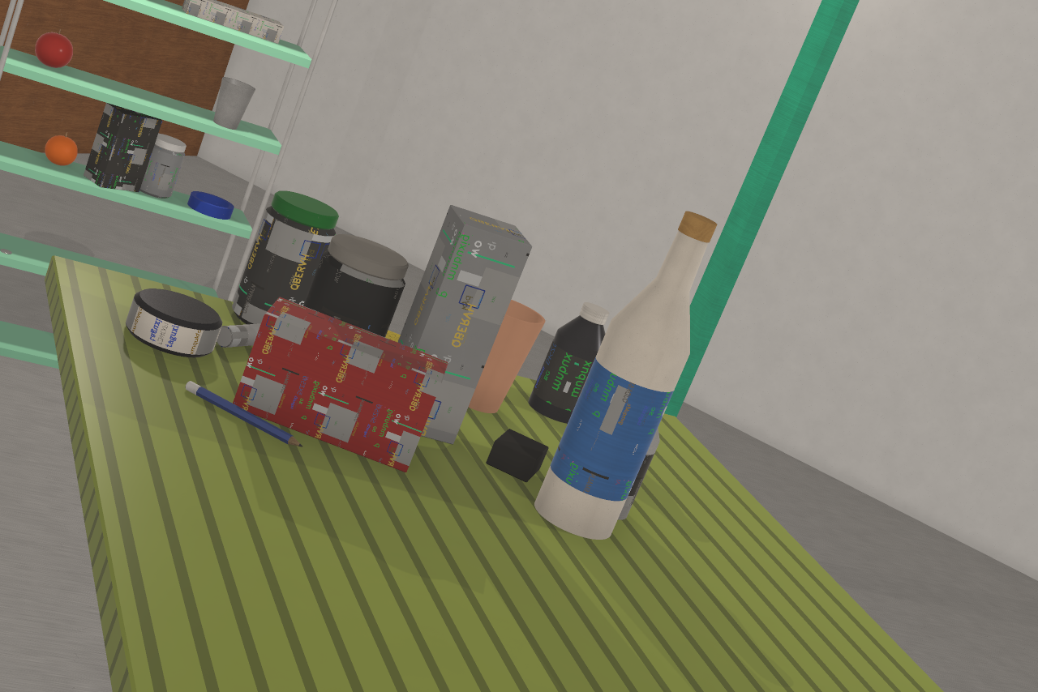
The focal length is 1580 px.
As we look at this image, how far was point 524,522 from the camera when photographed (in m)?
1.40

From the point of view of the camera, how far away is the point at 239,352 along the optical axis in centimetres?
153.2

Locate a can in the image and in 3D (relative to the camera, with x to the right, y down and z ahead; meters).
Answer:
(173,322), at (-0.315, -0.021, 1.441)

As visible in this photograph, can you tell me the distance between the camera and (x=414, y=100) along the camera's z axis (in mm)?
5212

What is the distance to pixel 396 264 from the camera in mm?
1477

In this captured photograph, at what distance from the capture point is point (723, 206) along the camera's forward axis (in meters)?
4.83

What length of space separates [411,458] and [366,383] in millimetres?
78

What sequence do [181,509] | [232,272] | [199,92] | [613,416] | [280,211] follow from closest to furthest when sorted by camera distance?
1. [181,509]
2. [613,416]
3. [280,211]
4. [232,272]
5. [199,92]

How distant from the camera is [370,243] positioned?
4.968 ft

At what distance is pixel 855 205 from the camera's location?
183.91 inches

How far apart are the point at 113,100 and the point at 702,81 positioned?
86.69 inches

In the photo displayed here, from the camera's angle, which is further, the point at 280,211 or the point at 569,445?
the point at 280,211

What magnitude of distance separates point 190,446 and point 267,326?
0.475ft

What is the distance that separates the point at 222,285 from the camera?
4258 mm

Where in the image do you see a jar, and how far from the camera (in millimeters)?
[285, 254], 1589 millimeters

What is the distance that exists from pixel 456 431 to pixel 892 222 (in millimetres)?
3360

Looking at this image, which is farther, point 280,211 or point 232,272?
point 232,272

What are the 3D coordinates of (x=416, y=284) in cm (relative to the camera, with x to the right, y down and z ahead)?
(-32.8, -19.9, 505.7)

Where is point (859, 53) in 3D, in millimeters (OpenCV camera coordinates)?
(998, -858, 4622)
